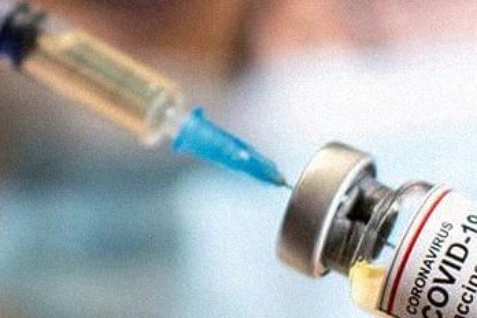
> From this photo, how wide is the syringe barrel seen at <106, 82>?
about 0.8 centimeters
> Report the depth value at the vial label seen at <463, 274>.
about 20.6 centimeters
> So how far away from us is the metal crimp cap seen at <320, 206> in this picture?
about 21.4 centimeters
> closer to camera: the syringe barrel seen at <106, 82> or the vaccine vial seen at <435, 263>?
the vaccine vial
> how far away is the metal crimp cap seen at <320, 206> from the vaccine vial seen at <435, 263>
about 1.6 centimeters
